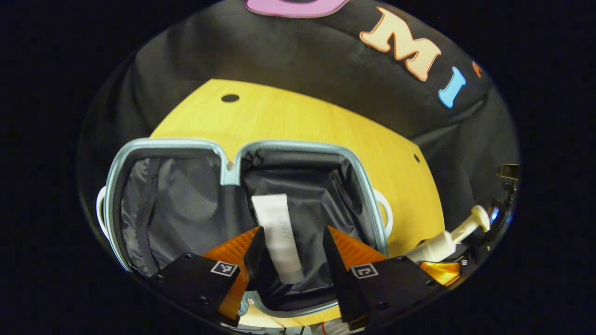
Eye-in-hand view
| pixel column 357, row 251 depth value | 8.8 centimeters |
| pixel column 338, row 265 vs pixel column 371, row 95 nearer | Pixel column 338, row 265 |
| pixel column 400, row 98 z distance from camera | 44.6 centimeters |
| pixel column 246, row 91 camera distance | 42.6 centimeters |
